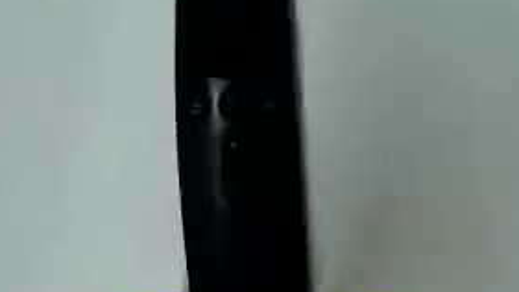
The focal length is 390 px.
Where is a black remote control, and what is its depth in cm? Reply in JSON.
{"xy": [239, 146], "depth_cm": 11.0}
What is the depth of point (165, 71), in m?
0.131
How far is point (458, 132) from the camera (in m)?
0.127
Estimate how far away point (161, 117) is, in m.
0.129
